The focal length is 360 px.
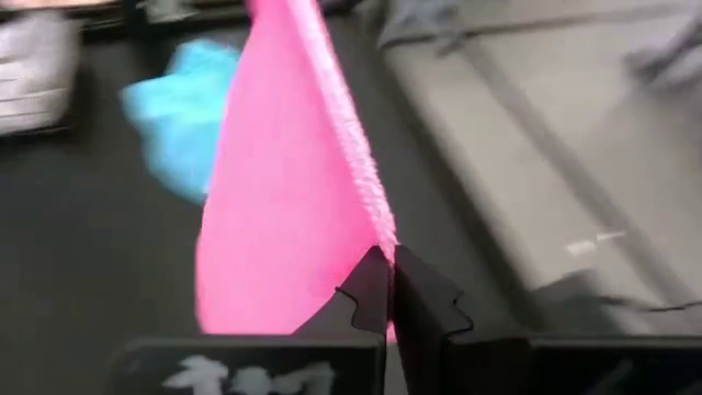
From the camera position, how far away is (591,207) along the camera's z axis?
5.089 feet

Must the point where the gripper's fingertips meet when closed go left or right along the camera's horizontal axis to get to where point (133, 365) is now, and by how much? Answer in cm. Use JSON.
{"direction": "left", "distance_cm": 3.3}

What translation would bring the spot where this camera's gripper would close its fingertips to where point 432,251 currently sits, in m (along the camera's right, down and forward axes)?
(0.082, 0.042, 0.299)

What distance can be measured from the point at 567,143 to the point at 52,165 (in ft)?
6.462

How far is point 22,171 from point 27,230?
0.079m

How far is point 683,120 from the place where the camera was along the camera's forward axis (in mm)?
1957

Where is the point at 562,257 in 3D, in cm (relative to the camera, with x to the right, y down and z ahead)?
(83.0, 22.9, 139.2)

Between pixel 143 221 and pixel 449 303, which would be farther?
pixel 143 221

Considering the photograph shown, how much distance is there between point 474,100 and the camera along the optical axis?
5.926 ft

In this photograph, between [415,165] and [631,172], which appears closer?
[415,165]

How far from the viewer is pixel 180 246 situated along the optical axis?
14.57 inches

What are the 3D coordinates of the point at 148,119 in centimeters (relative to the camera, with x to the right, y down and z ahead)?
(-25.1, -9.9, 43.2)

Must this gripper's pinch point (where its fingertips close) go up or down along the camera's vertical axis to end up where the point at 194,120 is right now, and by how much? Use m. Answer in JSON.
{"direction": "up", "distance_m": 0.117}

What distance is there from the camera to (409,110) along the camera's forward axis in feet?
1.653

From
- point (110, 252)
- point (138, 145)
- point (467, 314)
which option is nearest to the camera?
point (467, 314)

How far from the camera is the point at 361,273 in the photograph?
83 mm

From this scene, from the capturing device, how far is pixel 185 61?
48.5cm

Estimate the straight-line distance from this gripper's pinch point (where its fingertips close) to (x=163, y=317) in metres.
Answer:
0.307

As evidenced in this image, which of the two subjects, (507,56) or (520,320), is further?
(507,56)

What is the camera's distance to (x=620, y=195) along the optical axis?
5.278 ft

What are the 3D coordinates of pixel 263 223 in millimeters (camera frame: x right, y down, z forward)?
(-34, 9, 138)

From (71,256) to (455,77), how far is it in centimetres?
188.4

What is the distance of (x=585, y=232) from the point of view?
58.05 inches

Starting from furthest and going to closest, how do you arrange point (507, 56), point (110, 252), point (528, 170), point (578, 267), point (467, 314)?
1. point (507, 56)
2. point (528, 170)
3. point (578, 267)
4. point (110, 252)
5. point (467, 314)

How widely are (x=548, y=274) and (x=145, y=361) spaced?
5.056 feet

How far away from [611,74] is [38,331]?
2.709 m

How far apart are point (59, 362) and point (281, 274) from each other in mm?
307
